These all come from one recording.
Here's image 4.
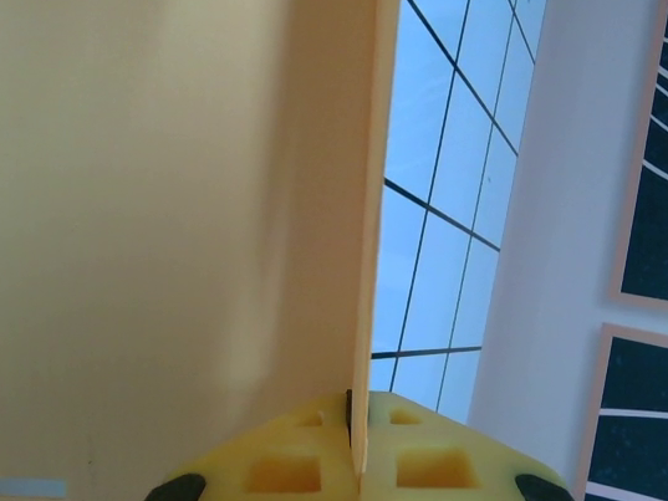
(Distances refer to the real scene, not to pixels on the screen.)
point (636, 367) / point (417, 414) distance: 46.5 centimeters
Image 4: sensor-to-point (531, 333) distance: 50.0 centimeters
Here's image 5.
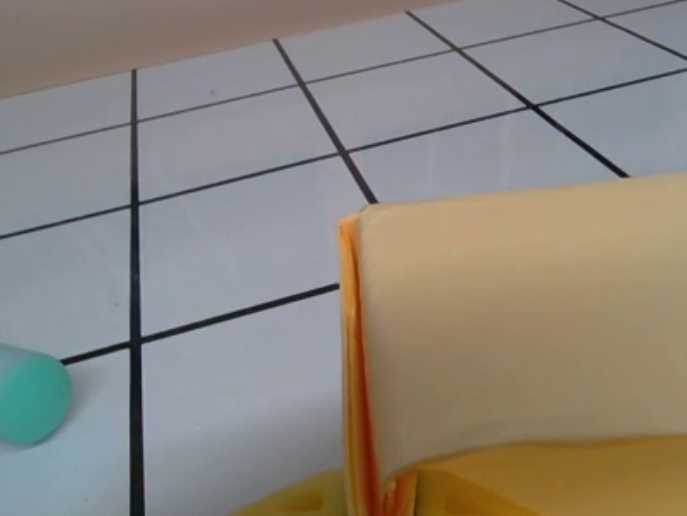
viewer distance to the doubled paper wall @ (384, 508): 6.7 centimeters
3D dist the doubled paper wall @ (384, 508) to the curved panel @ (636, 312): 3.2 centimeters
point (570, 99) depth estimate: 33.8 centimeters
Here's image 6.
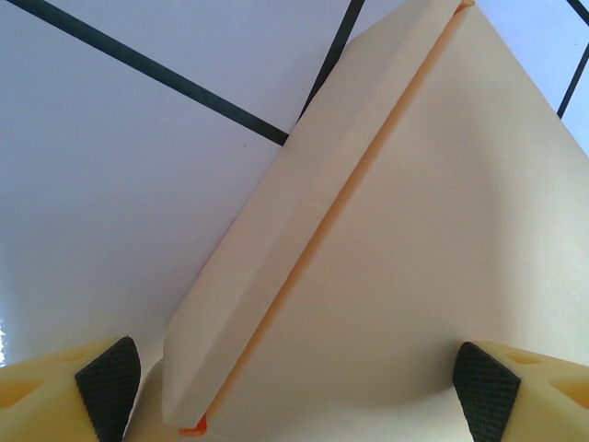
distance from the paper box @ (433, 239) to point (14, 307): 10.2 centimeters
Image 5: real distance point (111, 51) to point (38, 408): 36.8 centimeters
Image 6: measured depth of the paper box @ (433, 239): 8.2 centimeters
